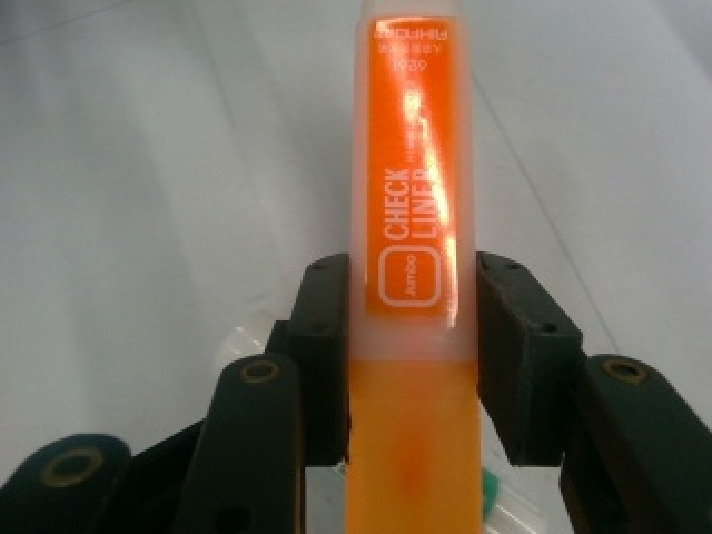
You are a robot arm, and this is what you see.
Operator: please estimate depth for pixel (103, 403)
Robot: ~15.8 centimeters
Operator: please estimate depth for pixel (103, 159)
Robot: ~18.3 centimeters
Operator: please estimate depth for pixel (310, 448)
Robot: ~7.2 centimeters
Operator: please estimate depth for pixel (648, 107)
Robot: ~17.1 centimeters
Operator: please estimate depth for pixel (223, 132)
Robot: ~18.2 centimeters
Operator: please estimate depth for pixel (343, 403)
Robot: ~7.1 centimeters
